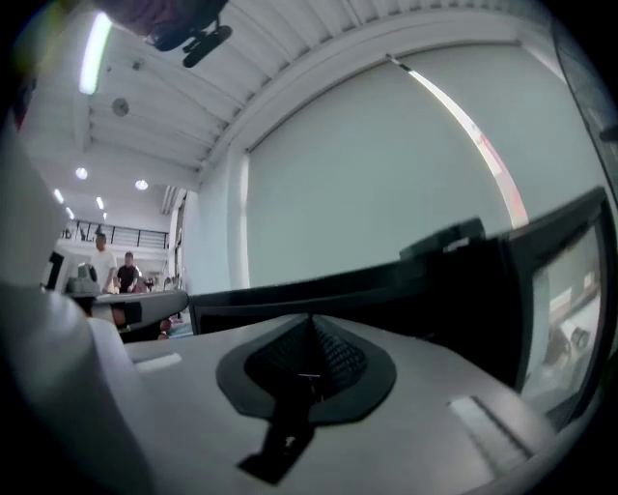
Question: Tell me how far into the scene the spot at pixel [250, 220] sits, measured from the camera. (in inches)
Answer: Approx. 48.7 inches.

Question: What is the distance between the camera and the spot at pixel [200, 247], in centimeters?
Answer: Approx. 152.7 centimeters.

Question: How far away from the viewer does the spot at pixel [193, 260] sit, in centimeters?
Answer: Approx. 169.2 centimeters.

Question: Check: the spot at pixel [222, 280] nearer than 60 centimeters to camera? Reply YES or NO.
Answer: NO.

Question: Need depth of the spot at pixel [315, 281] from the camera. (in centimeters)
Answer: Approx. 12.8 centimeters.

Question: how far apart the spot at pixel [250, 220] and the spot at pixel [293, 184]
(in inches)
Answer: Approx. 20.9 inches.

